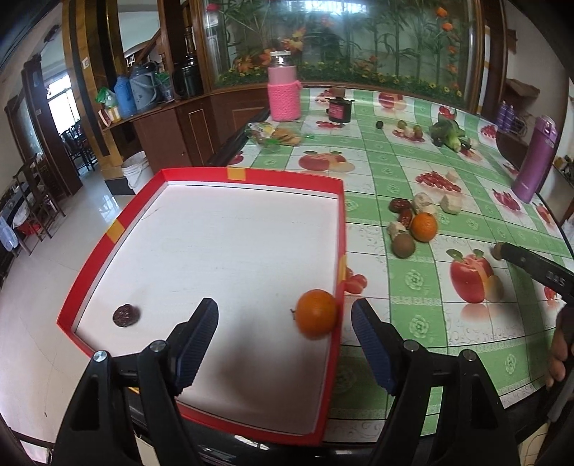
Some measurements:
Which is nearer to us in this shot, pixel [168, 264] or pixel [207, 300]?
A. pixel [207, 300]
B. pixel [168, 264]
A. pixel [207, 300]
Which is nearer to us in this shot, pixel [264, 431] or pixel [259, 305]?
A. pixel [259, 305]
B. pixel [264, 431]
B. pixel [264, 431]
Which is nearer to us in this shot, pixel [291, 326] or pixel [224, 283]?
A. pixel [291, 326]
B. pixel [224, 283]
A. pixel [291, 326]
If I'm looking through this camera, how far away is pixel [293, 431]?
A. 189 mm
B. 111 mm
B. 111 mm
how far away is pixel [293, 431] from pixel [207, 300]
A. 111 mm
B. 169 mm
A. 111 mm
